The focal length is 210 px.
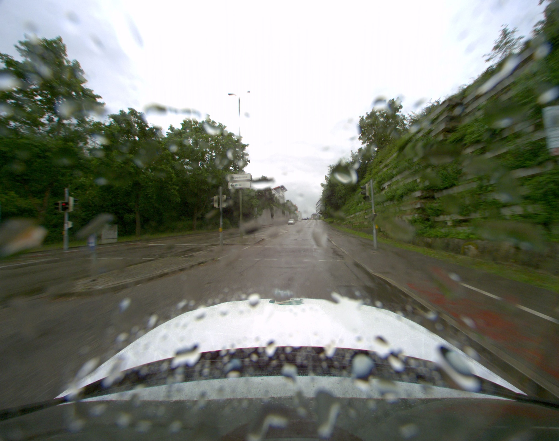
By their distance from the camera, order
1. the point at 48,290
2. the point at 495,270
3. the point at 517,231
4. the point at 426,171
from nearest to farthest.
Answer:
the point at 48,290, the point at 495,270, the point at 517,231, the point at 426,171

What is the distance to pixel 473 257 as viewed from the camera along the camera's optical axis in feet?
21.5

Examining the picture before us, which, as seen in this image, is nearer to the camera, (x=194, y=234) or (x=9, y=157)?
(x=9, y=157)

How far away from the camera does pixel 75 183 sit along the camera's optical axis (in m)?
22.0

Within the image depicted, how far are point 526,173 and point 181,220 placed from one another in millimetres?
31981

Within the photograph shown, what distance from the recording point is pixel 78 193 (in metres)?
19.9

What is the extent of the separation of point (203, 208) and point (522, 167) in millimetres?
27285

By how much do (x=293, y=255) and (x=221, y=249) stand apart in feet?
13.1

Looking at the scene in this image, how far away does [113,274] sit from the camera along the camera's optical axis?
531 centimetres

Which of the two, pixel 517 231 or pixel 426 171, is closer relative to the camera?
pixel 517 231

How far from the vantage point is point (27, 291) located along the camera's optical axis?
4.76m

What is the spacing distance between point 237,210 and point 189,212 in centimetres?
860

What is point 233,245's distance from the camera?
42.7 ft

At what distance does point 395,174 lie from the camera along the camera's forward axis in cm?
1475

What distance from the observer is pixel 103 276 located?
486cm

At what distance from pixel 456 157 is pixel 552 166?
4.47 meters

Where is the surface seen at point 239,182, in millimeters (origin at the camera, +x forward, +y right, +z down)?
(13714, -2888, -2350)

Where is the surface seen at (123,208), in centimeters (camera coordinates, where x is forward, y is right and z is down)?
(2232, -1709, -117)

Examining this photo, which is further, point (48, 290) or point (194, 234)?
point (194, 234)

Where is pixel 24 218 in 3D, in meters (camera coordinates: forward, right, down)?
(15.96, -19.75, -0.08)

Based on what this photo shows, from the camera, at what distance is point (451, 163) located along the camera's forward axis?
991 centimetres

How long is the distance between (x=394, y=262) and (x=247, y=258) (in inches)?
207

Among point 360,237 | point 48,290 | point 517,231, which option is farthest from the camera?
point 360,237
